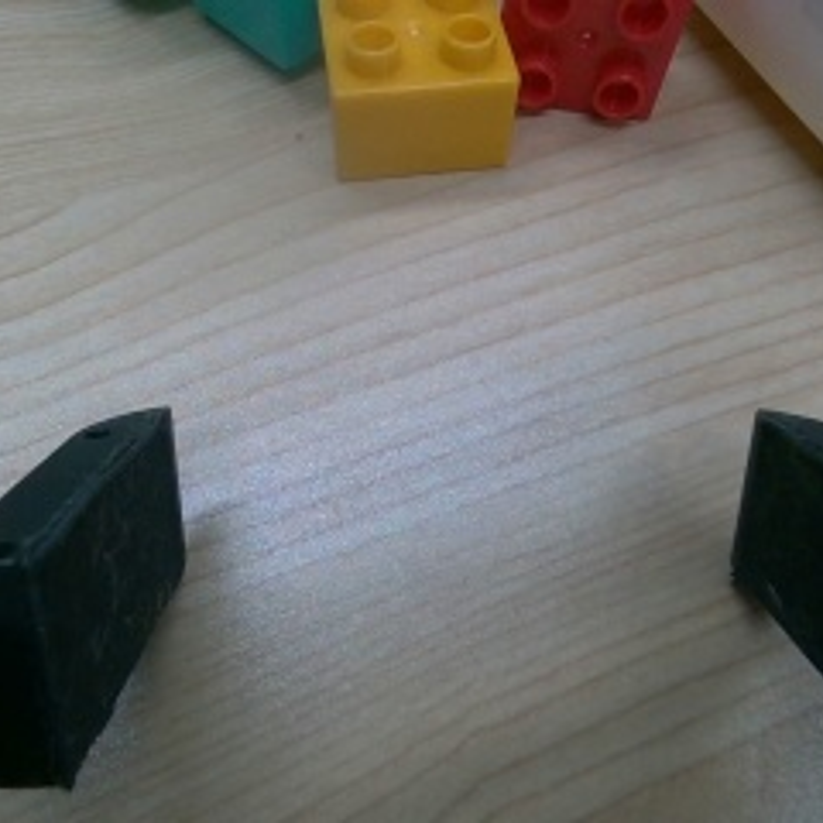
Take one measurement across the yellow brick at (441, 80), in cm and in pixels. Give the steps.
Actual size ≈ 3.1 cm
Endpoints: (330, 91), (515, 74)
Size in the image = sqrt((515 - 330)^2 + (91 - 74)^2) = 186 px
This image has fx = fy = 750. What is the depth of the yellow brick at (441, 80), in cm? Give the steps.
Distance = focal length * actual size / size in the image = 750 * 3.1 / 186 = 12.5 cm
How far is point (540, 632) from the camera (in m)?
0.098
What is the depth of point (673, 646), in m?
0.097
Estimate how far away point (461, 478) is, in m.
0.109
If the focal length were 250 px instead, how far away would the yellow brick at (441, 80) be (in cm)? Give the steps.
Distance = focal length * actual size / size in the image = 250 * 3.1 / 186 = 4.2 cm
